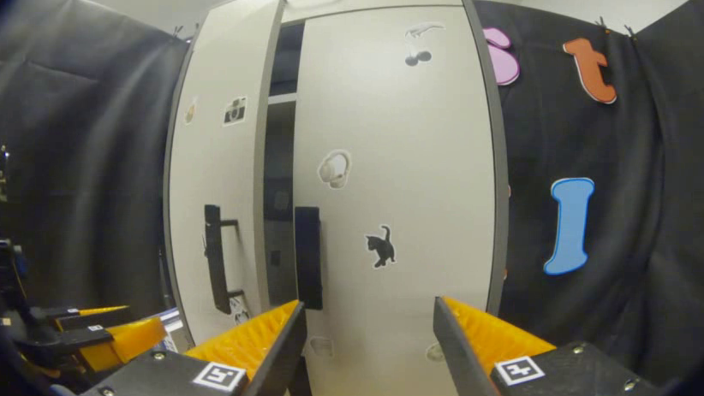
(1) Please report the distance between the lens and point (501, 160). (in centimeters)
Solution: 30.3 centimeters.
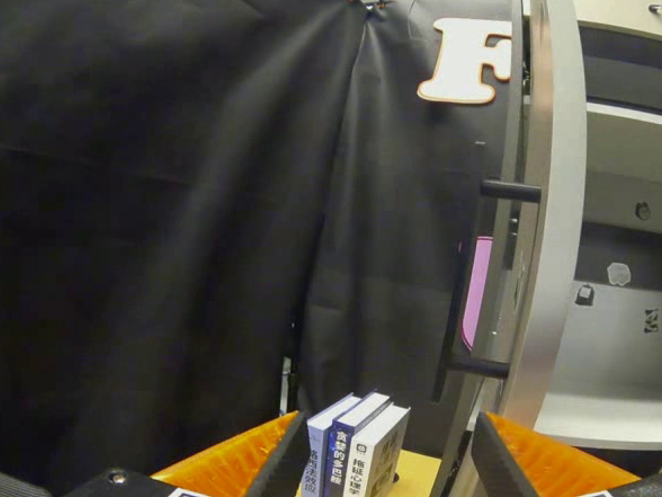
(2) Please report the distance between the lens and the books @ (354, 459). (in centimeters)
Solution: 41.5 centimeters.
